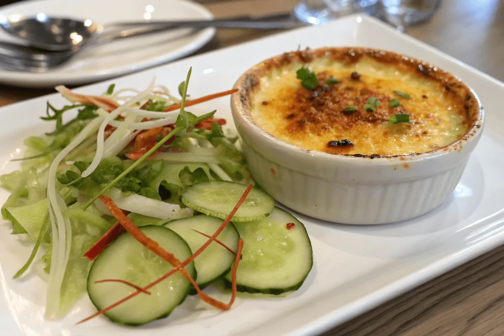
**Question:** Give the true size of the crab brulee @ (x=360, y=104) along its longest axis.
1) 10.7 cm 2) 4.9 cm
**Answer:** 1

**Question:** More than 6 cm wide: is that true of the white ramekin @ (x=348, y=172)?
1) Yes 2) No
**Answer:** 1

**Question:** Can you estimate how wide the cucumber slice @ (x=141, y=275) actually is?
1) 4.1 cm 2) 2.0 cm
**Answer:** 1

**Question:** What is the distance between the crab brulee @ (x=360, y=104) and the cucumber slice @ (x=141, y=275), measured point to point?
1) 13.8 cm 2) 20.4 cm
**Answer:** 1

